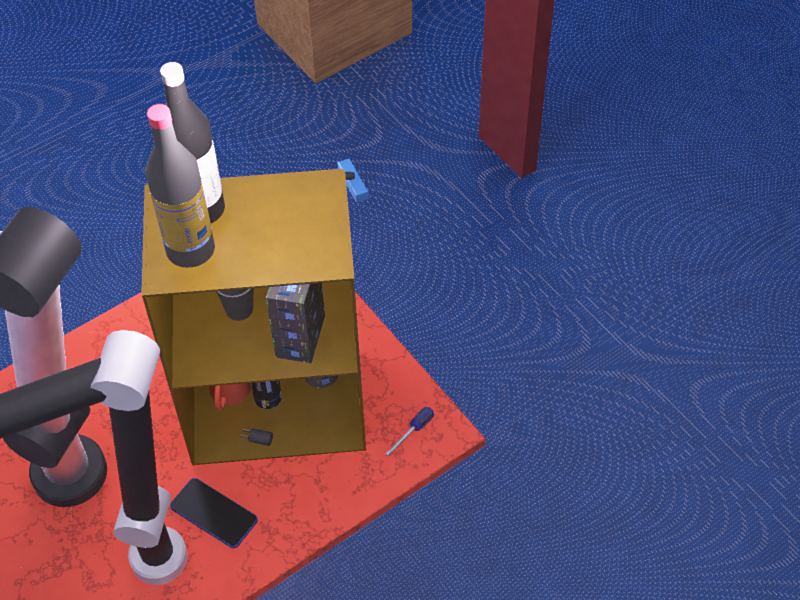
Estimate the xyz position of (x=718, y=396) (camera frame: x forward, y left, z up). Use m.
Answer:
(3.516, -0.848, -0.257)

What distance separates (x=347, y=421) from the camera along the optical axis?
2.47 m

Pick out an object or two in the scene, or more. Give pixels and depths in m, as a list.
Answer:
- bottle [177,195]: 1.877 m
- screwdriver [415,425]: 2.440 m

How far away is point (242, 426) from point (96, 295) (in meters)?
1.41

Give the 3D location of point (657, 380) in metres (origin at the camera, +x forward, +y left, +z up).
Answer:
(3.547, -0.692, -0.216)

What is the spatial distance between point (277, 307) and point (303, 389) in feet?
1.42

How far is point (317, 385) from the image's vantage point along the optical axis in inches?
98.26

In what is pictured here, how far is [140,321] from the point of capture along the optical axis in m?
2.61

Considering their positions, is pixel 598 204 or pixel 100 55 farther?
pixel 100 55

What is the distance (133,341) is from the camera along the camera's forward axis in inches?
70.09

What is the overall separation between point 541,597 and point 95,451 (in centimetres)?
127.6

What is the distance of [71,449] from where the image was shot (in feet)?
7.53

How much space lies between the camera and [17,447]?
7.373 ft

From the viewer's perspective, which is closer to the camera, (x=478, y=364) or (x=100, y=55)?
(x=478, y=364)

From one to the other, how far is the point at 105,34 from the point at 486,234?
1488mm

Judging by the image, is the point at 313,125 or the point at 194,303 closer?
the point at 194,303

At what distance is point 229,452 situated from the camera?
243.2cm

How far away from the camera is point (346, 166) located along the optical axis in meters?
2.49
